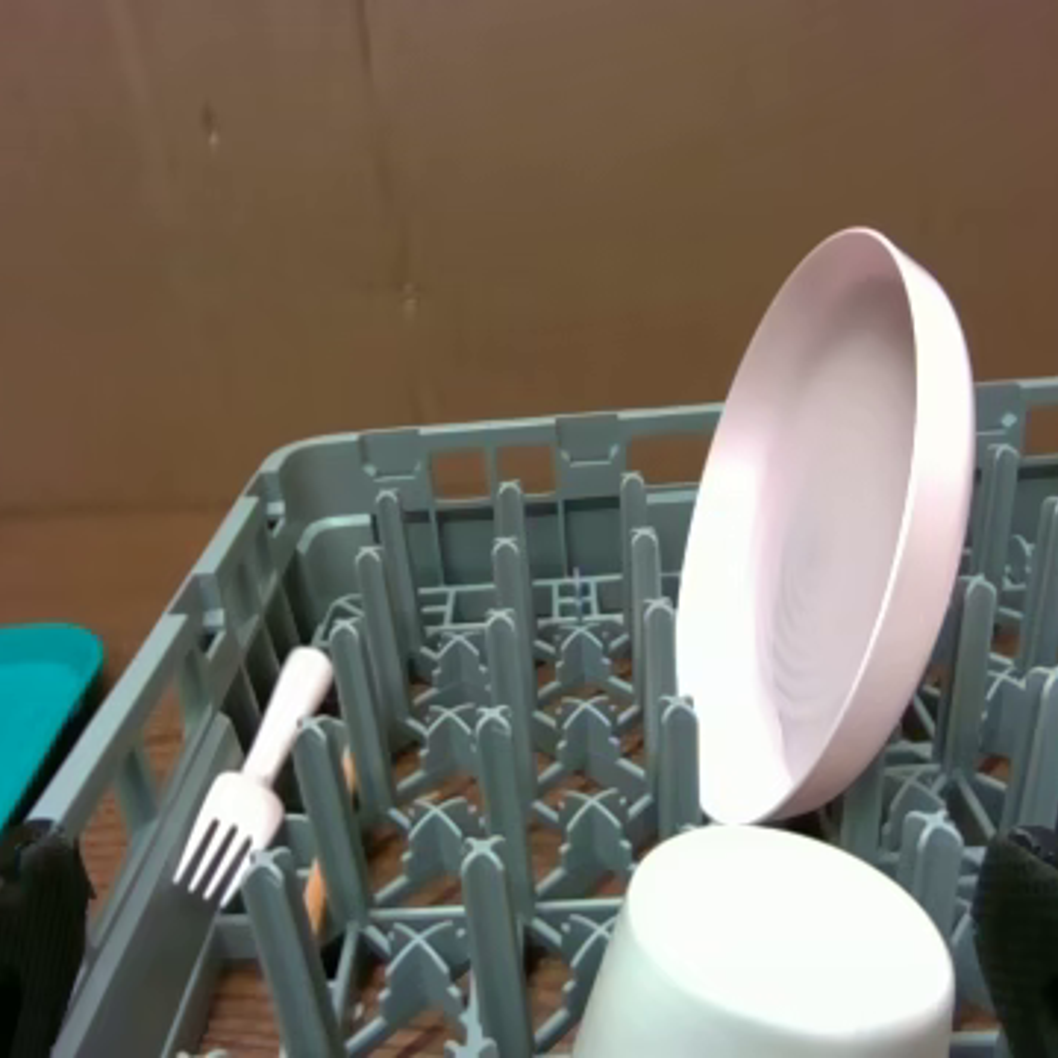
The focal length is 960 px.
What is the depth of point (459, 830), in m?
0.32
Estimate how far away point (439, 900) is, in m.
0.32
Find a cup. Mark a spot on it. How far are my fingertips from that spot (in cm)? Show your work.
Where the fingertips would meet: at (527, 875), depth ≈ 9.5 cm
Cup: at (777, 956), depth ≈ 15.7 cm
Ahead = object depth - fingertip depth = 15.7 - 9.5 = 6.2 cm
Right of the fingertips ≈ 4.1 cm
Down from the fingertips ≈ 3.7 cm
Total distance = √(ahead² + right² + down²) = √(6.2² + 4.1² + 3.7²) = 8.3 cm
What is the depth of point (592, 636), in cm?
41.9
